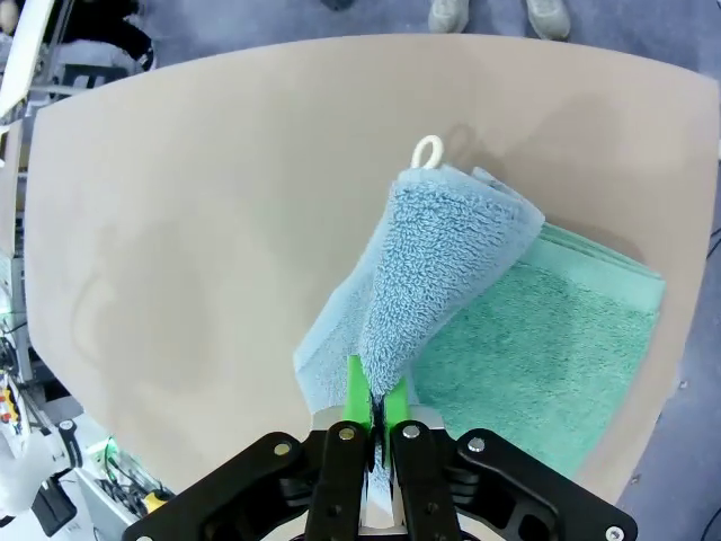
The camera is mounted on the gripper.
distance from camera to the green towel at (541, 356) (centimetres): 25
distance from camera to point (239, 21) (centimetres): 150
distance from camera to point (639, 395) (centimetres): 24
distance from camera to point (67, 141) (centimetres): 60
